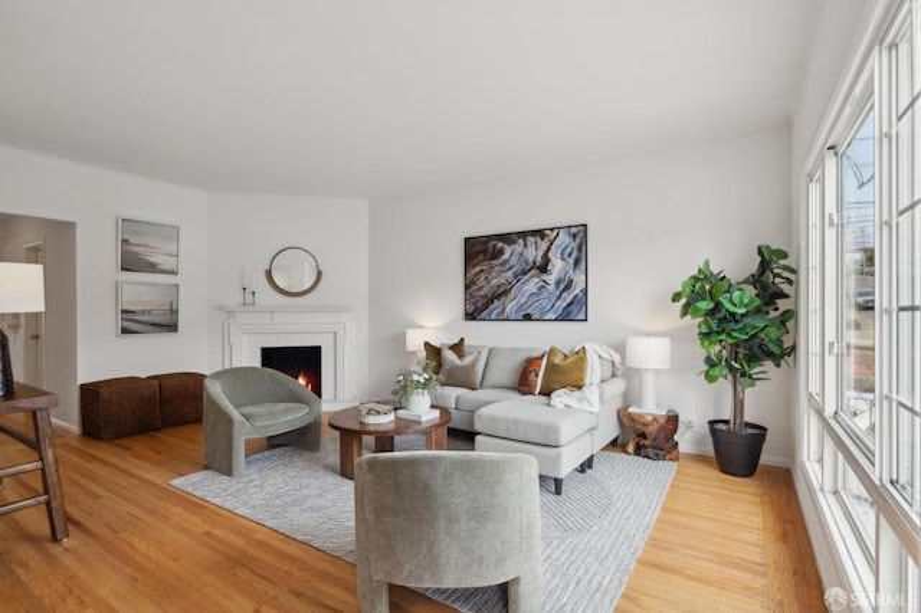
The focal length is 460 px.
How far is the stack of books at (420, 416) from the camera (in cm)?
341.8
